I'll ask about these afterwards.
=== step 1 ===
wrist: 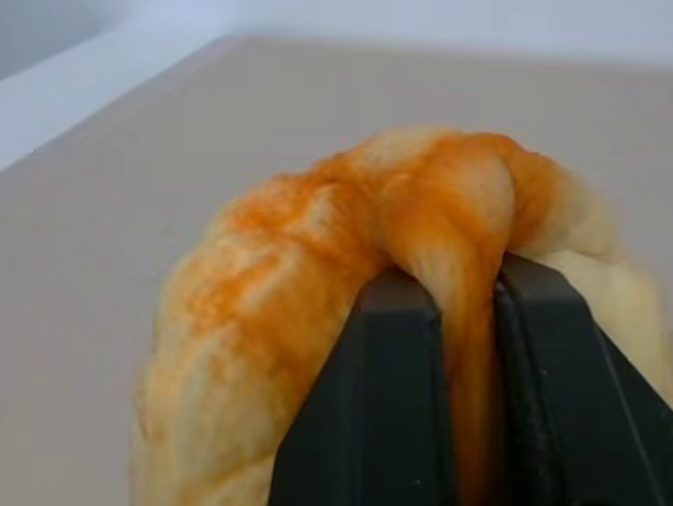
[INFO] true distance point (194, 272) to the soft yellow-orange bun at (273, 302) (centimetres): 2.0
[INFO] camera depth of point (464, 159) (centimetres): 10.0
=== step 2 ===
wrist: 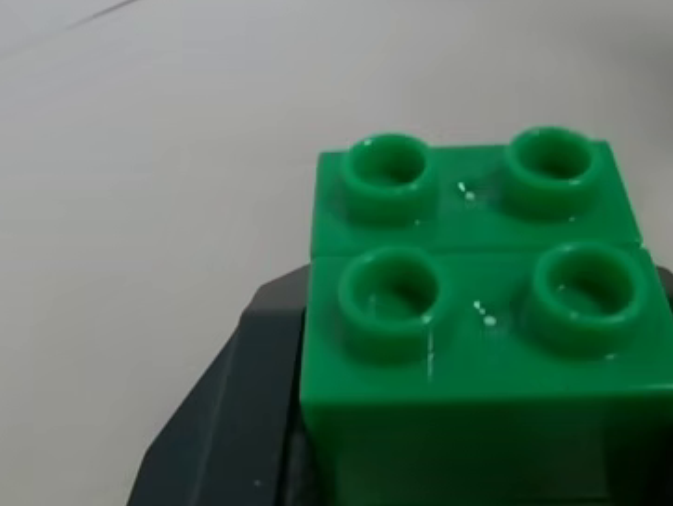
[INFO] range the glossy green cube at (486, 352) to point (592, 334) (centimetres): 0.9
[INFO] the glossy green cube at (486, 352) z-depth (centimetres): 6.4
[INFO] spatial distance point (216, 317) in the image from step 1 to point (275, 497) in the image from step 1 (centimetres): 3.6
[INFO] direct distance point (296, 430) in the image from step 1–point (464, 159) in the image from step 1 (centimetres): 5.0
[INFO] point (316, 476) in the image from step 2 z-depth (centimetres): 6.9
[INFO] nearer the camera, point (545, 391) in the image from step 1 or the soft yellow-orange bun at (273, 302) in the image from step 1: point (545, 391) in the image from step 1
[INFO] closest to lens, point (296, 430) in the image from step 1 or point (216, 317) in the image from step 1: point (296, 430) in the image from step 1
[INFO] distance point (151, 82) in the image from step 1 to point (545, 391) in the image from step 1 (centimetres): 71.0
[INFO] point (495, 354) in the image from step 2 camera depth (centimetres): 6.4
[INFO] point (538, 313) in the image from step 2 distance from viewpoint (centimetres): 6.3
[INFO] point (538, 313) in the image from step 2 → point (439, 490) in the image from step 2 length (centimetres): 2.1
